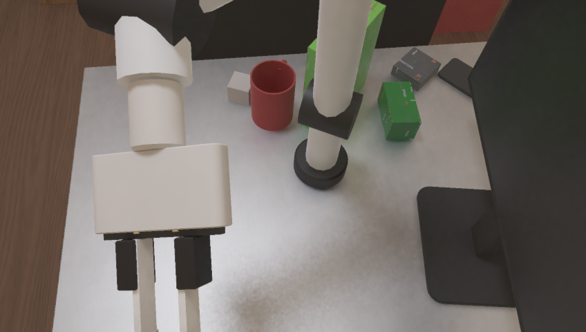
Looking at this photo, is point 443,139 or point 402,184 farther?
point 443,139

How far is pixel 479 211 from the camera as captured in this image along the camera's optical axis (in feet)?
2.807

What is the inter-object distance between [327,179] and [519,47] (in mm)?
373

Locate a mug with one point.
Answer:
(270, 104)

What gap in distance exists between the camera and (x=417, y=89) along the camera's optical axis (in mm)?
1010

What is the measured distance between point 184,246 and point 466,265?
600 millimetres

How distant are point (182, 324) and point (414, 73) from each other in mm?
805

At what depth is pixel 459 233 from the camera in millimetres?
830

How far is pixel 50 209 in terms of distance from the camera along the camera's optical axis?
1794 millimetres

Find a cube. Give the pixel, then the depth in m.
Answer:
(240, 88), 0.933 m

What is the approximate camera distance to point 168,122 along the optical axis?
0.359 meters

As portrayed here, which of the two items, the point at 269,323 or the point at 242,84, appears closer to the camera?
the point at 269,323

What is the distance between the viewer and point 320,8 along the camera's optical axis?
53.9 centimetres

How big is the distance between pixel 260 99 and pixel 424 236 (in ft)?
1.266

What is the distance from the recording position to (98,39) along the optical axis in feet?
7.472

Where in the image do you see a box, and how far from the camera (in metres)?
(399,111), 0.908 metres

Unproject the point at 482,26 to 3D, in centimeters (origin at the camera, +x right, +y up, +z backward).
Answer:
(99.0, 72.7, -242.2)

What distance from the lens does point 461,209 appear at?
0.855 metres

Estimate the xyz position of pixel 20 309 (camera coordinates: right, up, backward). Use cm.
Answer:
(-93.6, -49.2, -159.4)

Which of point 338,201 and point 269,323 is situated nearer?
point 269,323

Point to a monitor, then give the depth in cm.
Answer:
[524,177], 64.4 cm
